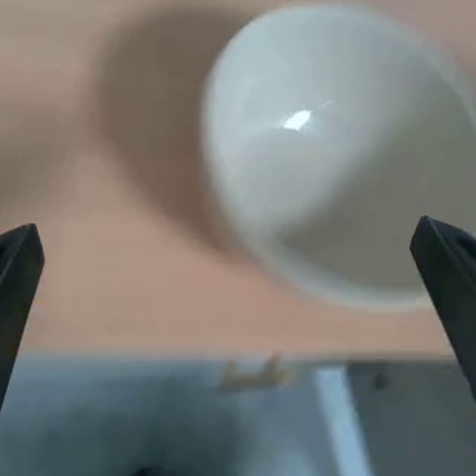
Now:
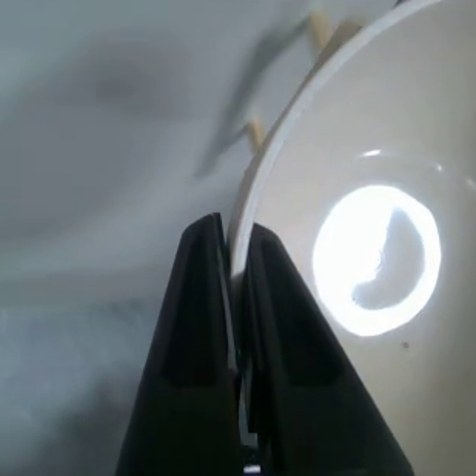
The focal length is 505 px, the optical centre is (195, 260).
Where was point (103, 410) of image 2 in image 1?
[77, 468]
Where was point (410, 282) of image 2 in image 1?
out of view
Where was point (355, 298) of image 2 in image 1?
out of view
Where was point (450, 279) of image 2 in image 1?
out of view
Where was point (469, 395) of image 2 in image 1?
out of view
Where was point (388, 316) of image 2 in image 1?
out of view
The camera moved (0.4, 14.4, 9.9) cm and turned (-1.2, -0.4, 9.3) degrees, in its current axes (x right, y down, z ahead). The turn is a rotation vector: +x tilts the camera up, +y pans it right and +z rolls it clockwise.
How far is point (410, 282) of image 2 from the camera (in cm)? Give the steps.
In image 1: out of view, so can't triangulate
Depth by eye: about 16.2 cm
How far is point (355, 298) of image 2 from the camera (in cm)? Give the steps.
In image 1: out of view, so can't triangulate
Depth by eye: about 16.3 cm
